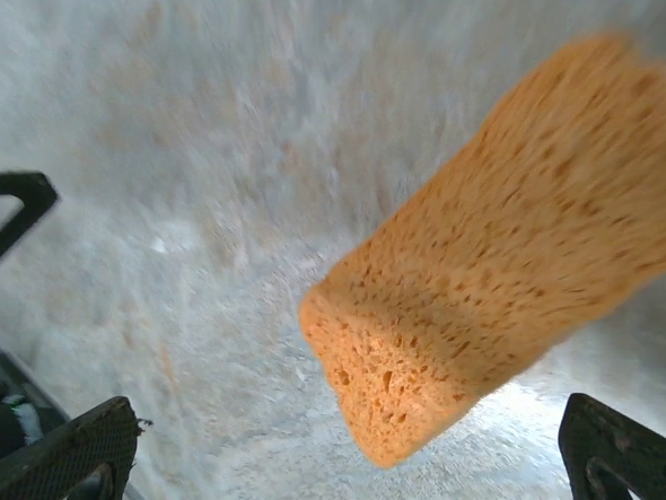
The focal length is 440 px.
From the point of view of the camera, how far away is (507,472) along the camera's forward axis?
0.13m

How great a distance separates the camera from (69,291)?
31.9 centimetres

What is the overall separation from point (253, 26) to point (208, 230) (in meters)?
0.09

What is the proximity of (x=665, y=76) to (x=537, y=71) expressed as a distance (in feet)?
0.07

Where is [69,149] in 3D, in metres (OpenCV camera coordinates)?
(-0.177, -0.067, 0.298)

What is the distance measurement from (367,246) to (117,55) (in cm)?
21.4

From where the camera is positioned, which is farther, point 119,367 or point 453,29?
point 119,367

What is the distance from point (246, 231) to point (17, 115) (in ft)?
0.92

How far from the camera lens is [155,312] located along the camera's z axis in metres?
0.25

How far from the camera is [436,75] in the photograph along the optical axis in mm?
136

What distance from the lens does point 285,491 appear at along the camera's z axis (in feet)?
0.64

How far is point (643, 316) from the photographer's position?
108 mm

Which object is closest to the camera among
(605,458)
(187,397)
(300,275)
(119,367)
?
(605,458)

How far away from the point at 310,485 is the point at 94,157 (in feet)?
0.76

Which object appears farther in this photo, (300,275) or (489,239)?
(300,275)

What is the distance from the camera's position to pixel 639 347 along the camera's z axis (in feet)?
0.36

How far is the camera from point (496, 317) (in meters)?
0.10

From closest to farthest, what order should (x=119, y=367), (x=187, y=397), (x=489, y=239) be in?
(x=489, y=239) → (x=187, y=397) → (x=119, y=367)

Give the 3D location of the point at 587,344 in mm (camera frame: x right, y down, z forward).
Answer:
(68, 25, 116)

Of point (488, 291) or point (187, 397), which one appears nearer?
point (488, 291)

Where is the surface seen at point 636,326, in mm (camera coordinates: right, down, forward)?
(76, 19, 109)

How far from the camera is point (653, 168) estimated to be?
0.261 feet

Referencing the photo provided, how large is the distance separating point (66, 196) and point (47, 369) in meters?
0.15
